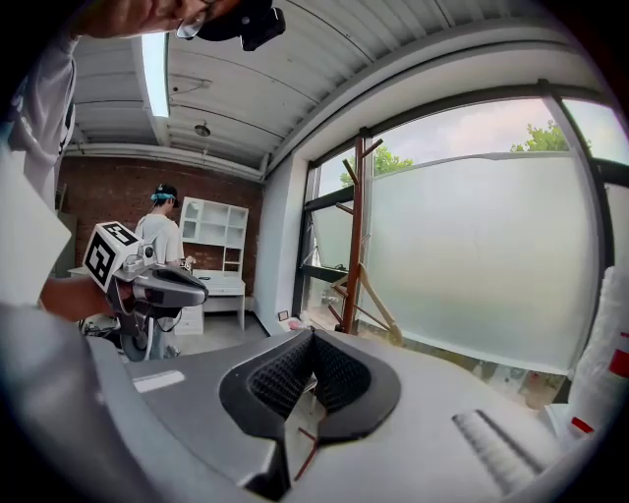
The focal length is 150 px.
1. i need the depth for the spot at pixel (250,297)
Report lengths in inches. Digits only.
105.3
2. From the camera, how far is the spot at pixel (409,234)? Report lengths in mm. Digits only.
972
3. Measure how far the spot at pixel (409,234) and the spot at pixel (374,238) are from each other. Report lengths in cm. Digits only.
29.7
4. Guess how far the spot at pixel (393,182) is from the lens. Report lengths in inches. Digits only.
42.2
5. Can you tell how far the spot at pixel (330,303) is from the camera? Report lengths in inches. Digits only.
62.7
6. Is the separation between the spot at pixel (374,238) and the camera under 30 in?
No
